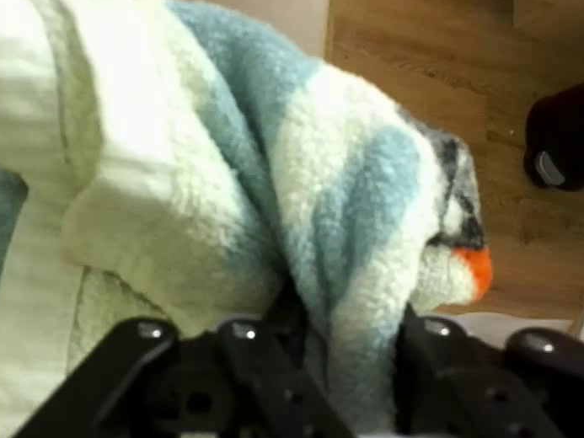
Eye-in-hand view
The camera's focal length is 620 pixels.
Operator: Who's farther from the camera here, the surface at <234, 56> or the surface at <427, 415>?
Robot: The surface at <234, 56>
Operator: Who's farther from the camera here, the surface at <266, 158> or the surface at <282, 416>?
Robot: The surface at <266, 158>
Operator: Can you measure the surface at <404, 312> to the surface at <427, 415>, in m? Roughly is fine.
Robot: Roughly 0.03 m
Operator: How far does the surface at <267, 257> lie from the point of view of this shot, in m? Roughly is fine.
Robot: Roughly 0.15 m
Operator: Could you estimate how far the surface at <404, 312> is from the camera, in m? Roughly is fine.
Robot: Roughly 0.14 m
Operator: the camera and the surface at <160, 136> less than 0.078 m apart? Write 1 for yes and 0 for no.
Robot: 0
